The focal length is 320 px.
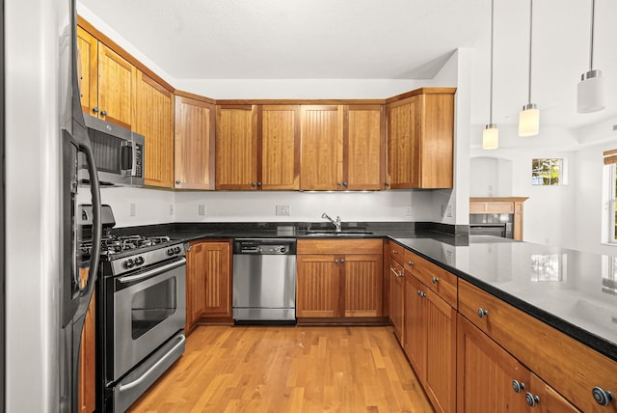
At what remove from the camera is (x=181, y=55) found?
314 cm

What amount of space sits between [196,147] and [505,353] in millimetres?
3076

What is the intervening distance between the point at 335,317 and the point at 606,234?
21.1 ft

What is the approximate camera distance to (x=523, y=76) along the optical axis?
12.4 ft

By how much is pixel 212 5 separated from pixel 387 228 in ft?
8.88

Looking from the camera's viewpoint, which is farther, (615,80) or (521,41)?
(615,80)

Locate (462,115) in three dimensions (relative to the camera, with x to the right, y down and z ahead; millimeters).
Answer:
(1428, -846, 2990)

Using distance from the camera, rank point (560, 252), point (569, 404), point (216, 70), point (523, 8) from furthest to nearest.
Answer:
1. point (216, 70)
2. point (523, 8)
3. point (560, 252)
4. point (569, 404)

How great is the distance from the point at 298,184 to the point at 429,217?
1541mm

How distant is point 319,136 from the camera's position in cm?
342

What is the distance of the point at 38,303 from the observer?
1.72ft

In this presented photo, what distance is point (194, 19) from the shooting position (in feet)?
8.23

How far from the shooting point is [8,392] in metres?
0.48

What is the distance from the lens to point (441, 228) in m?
3.32

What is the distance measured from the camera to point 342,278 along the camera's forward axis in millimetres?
3139

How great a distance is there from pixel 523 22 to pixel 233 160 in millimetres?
2825

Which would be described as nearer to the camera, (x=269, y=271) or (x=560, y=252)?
(x=560, y=252)

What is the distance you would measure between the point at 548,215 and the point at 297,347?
6917mm

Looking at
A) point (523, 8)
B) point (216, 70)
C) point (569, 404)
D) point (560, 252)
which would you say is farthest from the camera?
point (216, 70)

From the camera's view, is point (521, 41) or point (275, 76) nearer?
point (521, 41)

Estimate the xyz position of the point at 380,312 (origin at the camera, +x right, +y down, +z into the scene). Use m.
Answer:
(0.70, 1.02, 3.12)

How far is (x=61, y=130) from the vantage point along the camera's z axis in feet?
1.90

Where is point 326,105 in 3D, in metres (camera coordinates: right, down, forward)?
(0.19, -1.07, 3.43)
